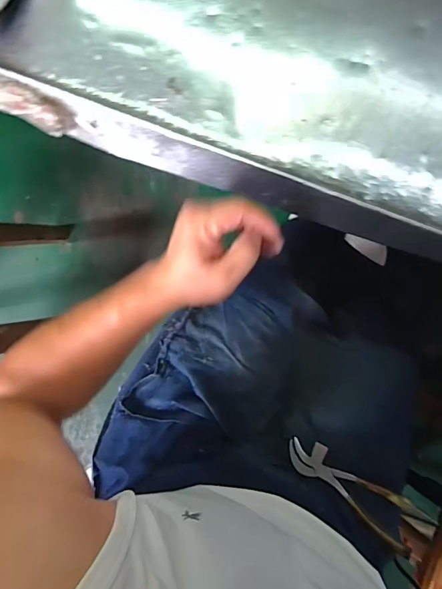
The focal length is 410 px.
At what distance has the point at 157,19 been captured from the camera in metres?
0.408

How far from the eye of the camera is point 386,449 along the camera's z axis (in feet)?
1.832

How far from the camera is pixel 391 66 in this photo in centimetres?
39.0

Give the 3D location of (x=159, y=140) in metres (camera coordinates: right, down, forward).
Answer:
(-0.062, -0.157, 0.415)

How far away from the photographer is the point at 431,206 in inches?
15.29

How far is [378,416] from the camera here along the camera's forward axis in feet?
1.883

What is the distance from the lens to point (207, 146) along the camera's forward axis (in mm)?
400

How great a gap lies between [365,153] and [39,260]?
98.5 cm

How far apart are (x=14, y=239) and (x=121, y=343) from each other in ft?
2.313

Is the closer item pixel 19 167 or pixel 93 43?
pixel 93 43

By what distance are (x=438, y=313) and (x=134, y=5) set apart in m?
1.015

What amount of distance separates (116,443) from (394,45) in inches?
21.26

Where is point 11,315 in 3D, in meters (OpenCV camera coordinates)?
(-0.584, 0.059, 1.138)

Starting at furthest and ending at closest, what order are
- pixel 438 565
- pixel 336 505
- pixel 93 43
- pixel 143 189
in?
pixel 143 189 → pixel 438 565 → pixel 336 505 → pixel 93 43

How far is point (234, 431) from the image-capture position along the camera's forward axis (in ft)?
1.810

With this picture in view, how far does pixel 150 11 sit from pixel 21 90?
157 millimetres

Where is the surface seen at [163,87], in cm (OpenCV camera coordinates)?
(-5.7, -20.7, 40.9)

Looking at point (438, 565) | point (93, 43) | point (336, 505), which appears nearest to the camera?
point (93, 43)

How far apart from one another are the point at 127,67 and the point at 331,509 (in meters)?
0.568

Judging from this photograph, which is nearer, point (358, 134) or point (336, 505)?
point (358, 134)

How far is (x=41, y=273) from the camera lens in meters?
1.146

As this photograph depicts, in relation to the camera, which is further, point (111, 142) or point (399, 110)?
point (111, 142)

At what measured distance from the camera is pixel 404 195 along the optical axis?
39.0 centimetres
